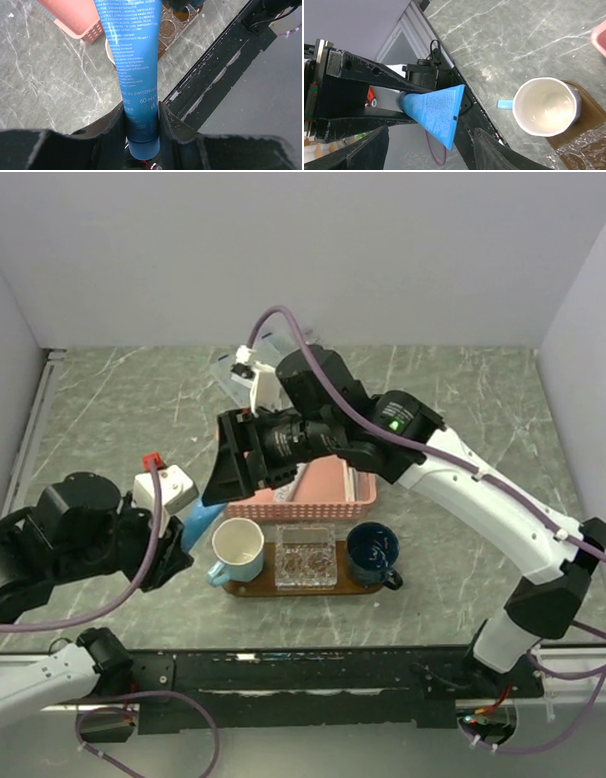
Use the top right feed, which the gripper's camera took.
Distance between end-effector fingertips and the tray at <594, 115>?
0.322 meters.

